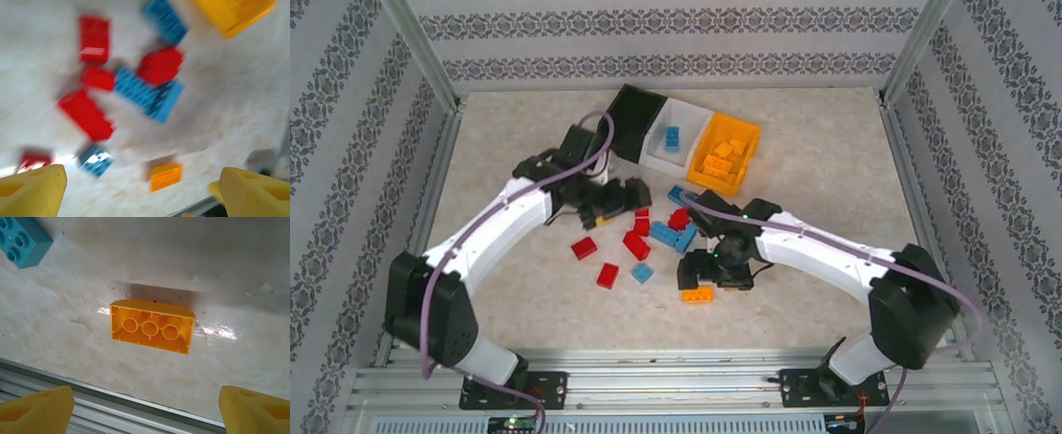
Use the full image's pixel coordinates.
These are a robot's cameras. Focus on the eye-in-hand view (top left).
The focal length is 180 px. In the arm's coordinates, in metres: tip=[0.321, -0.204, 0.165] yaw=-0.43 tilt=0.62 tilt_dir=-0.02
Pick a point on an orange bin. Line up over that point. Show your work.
Orange bin: pixel (235, 15)
Going straight down, the gripper lands at: (80, 120)
Gap right in the picture ≈ 0.225 m
Gap up in the picture ≈ 0.133 m
Picture right, in the arm's axes = (cos(yaw), sin(yaw)) = (cos(-0.43), sin(-0.43)) = (0.909, -0.417)
Picture up, in the arm's axes = (-sin(yaw), cos(yaw)) = (0.417, 0.909)
Move = gap right × picture right + gap up × picture up = 0.225 × (0.909, -0.417) + 0.133 × (0.417, 0.909) = (0.260, 0.027) m
Goal = tip + move = (0.321, -0.204) + (0.260, 0.027) = (0.581, -0.177) m
Length of the move = √(0.260² + 0.027²) = 0.261 m
Lined up already (within 0.02 m)? 0.261 ≥ 0.02, so no
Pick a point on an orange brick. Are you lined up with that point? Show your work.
Orange brick: pixel (166, 176)
Going straight down, the gripper lands at: (80, 120)
Gap right in the picture ≈ 0.129 m
Gap up in the picture ≈ -0.116 m
Picture right, in the arm's axes = (cos(yaw), sin(yaw)) = (cos(-0.43), sin(-0.43)) = (0.909, -0.417)
Picture up, in the arm's axes = (-sin(yaw), cos(yaw)) = (0.417, 0.909)
Move = gap right × picture right + gap up × picture up = 0.129 × (0.909, -0.417) + (-0.116) × (0.417, 0.909) = (0.069, -0.159) m
Goal = tip + move = (0.321, -0.204) + (0.069, -0.159) = (0.390, -0.363) m
Length of the move = √(0.069² + (-0.159)²) = 0.173 m
Lined up (within 0.02 m)? 0.173 ≥ 0.02, so no
